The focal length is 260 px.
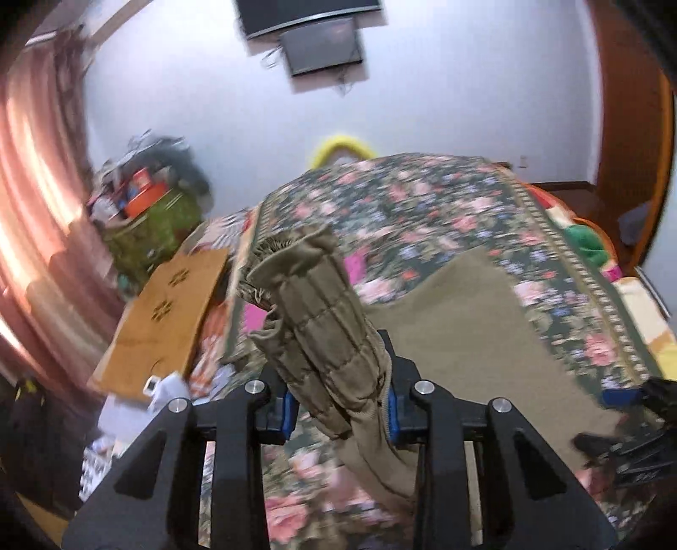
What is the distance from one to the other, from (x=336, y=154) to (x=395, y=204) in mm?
895

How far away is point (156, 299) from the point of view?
0.627 metres

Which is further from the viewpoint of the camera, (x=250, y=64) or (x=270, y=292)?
(x=250, y=64)

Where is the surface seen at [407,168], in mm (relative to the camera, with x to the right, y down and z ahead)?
(195, -299, 690)

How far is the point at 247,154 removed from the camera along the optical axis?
53.81 inches

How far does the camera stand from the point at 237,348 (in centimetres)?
41.0

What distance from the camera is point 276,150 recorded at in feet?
4.486

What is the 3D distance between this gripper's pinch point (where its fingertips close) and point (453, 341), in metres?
0.189

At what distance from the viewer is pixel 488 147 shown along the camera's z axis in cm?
134.1

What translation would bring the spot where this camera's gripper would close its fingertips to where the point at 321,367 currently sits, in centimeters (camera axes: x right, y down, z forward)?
(-0.6, -0.2, -4.5)

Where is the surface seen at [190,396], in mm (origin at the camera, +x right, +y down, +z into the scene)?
(-305, 252, 424)

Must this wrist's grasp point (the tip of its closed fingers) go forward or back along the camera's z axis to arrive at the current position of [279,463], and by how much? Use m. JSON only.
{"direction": "forward", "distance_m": 0.075}

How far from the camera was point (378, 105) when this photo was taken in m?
1.213

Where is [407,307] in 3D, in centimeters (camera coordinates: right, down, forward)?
(8.7, 4.5, 32.8)

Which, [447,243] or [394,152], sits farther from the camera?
[394,152]

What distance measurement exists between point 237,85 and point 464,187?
1.312 metres

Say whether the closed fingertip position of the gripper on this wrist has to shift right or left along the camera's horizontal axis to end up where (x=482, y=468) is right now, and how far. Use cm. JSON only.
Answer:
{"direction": "right", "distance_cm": 4.3}

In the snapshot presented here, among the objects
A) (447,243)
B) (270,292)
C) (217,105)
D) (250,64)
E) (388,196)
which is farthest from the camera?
(217,105)

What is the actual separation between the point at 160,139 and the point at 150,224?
1.774ft

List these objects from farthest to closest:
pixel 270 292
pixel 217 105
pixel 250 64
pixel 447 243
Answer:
pixel 217 105
pixel 250 64
pixel 447 243
pixel 270 292

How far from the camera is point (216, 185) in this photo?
4.851 ft

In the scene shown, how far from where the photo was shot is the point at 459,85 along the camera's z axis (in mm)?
1095

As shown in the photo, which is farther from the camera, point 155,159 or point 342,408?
point 155,159

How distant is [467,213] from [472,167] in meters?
0.187

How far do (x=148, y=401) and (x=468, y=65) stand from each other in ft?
6.398

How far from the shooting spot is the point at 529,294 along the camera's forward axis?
33.4 cm

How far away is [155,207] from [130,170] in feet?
1.170
